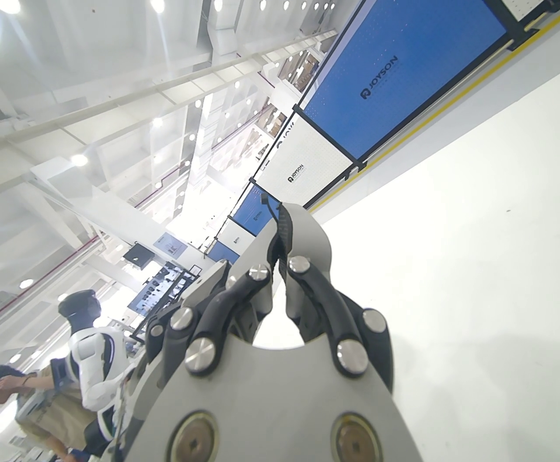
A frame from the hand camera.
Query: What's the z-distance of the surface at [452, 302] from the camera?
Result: Around 21.8cm.
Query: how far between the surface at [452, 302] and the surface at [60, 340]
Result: Around 1009.9cm.
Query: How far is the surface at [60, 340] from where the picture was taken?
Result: Around 610.2cm.
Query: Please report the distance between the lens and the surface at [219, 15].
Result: Around 644.5cm.
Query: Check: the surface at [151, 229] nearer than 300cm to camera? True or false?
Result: False.
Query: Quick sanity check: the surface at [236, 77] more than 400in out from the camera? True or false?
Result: False.
